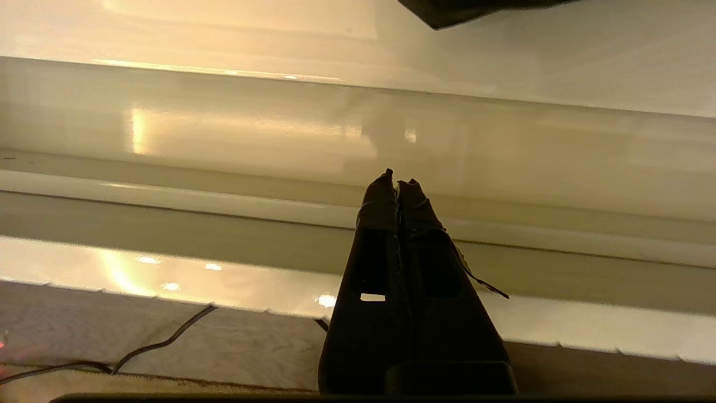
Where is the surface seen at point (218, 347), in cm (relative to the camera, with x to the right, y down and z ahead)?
(-22.8, 24.0, 59.4)

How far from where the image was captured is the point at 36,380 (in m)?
0.62

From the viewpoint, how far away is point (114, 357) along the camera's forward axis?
23.95 inches

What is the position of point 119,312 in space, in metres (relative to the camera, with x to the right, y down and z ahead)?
(-0.389, 0.182, 0.590)

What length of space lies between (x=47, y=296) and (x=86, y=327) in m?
0.08

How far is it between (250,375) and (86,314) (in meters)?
0.29

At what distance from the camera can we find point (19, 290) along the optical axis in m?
0.59

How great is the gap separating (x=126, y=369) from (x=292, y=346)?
291 mm

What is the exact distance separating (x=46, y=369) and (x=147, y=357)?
175 millimetres

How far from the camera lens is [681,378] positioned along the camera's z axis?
528mm

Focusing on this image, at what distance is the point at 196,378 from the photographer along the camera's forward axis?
1.990ft

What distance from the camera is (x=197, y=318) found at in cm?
58.7

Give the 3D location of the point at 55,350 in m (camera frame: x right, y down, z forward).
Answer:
(-0.511, 0.254, 0.609)

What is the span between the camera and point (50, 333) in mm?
604

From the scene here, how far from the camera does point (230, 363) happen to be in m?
0.60

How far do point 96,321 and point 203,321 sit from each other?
183 millimetres

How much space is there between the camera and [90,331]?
1.967 feet

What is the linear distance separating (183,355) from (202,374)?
0.151ft
